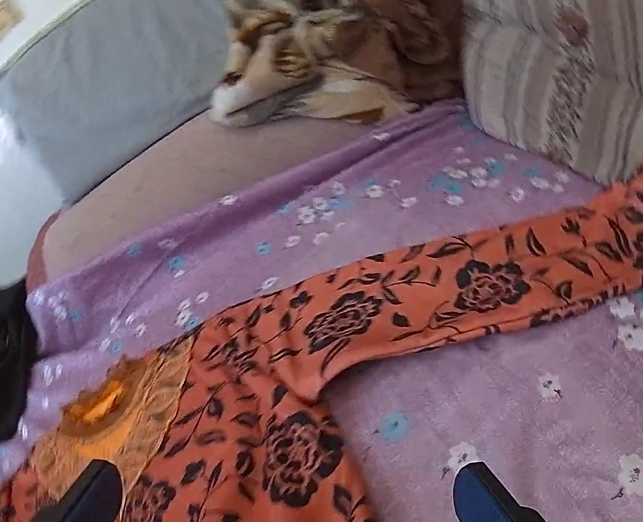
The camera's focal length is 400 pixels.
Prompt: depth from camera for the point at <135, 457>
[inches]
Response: roughly 12.7 inches

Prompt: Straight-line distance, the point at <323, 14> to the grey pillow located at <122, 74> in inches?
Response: roughly 14.6 inches

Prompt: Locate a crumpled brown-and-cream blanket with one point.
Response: <330, 29>

